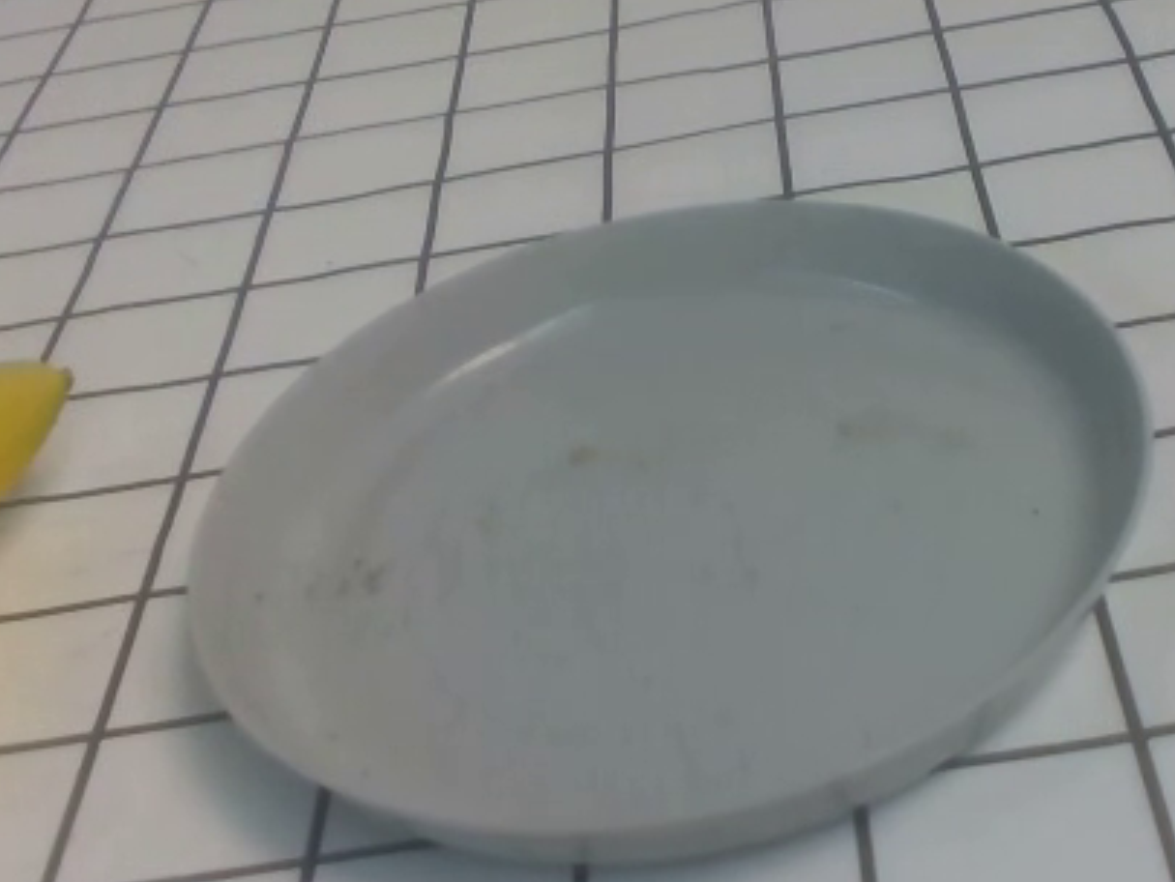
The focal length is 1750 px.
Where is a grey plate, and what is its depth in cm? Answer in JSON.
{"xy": [665, 546], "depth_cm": 35.6}
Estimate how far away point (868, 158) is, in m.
0.467
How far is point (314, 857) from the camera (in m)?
0.311
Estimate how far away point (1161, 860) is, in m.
0.282
